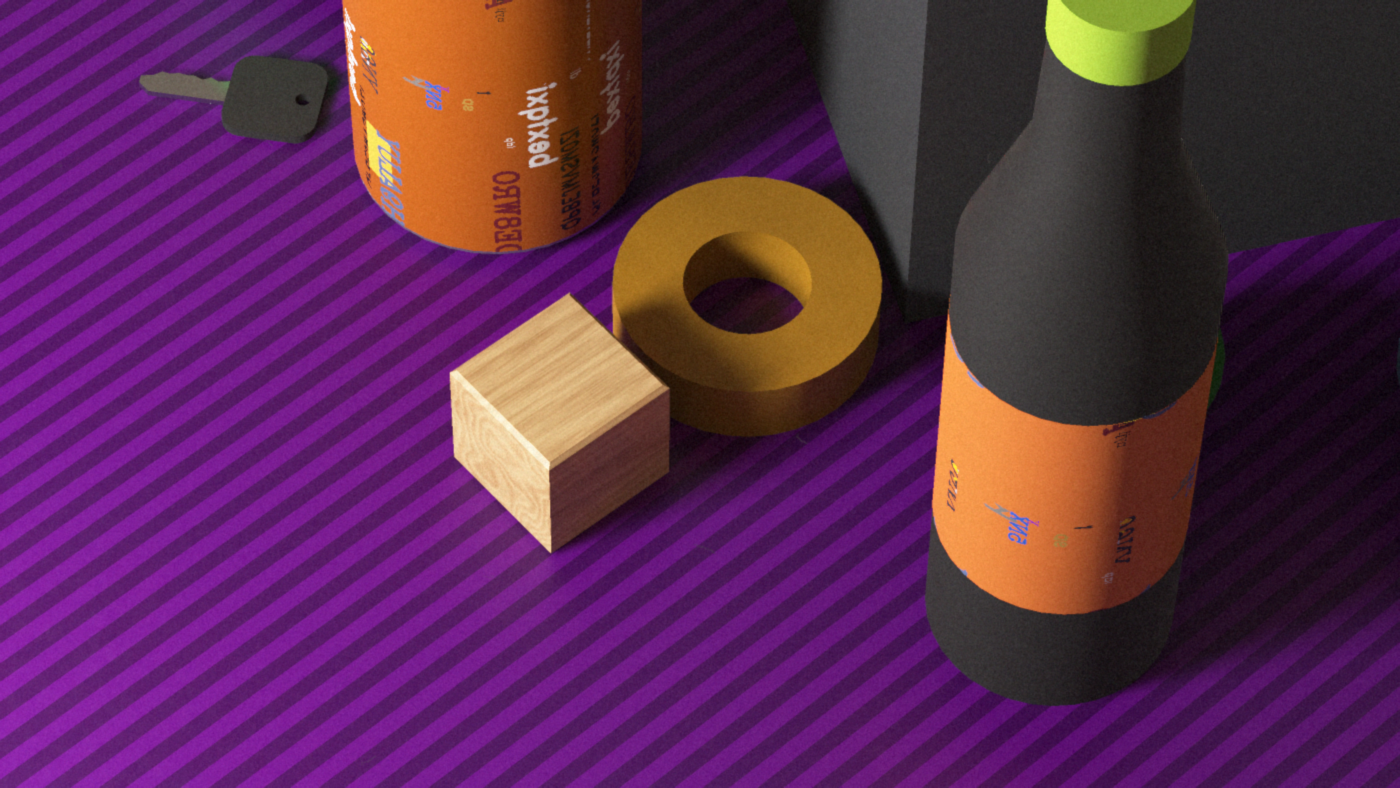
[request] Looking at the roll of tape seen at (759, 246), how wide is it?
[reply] 6.6 centimetres.
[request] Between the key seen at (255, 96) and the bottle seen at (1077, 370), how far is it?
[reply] 29.8 centimetres.
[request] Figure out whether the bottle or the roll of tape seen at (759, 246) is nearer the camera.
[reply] The bottle.
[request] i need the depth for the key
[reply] 127.0 centimetres.
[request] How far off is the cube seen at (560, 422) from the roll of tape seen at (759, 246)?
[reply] 9.0 centimetres.
